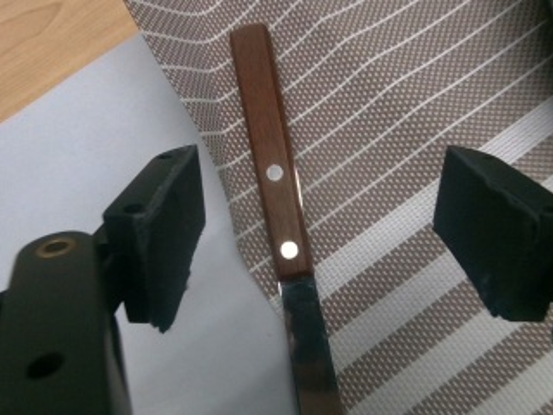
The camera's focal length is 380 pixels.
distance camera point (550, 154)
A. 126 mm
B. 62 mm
A.
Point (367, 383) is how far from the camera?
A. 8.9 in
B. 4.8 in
B.
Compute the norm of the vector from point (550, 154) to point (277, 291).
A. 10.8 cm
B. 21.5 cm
A.
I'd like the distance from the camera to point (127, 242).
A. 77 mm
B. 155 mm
A.
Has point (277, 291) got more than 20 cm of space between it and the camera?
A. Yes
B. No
B.
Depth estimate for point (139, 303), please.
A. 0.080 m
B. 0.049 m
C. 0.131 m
A.
